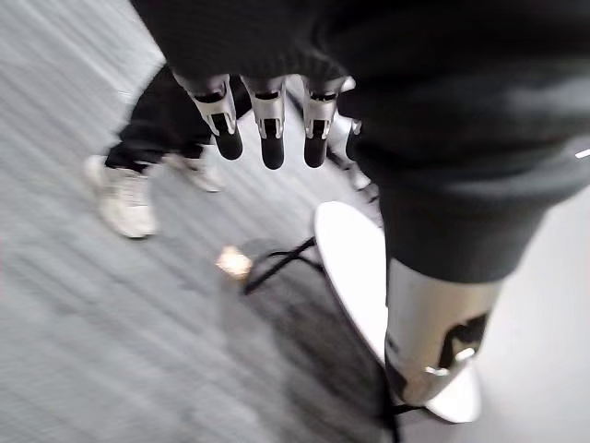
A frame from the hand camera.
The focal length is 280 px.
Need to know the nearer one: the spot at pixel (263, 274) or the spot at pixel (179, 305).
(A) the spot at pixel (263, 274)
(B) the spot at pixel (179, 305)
B
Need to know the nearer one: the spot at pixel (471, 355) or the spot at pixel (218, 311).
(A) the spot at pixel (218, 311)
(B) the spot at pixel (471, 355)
B
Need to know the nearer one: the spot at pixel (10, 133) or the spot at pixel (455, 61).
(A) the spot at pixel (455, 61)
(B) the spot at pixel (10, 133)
A
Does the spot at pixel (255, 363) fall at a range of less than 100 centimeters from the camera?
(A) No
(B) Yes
B
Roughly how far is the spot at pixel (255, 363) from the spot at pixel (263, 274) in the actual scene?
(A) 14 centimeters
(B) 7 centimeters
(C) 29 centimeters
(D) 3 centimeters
C
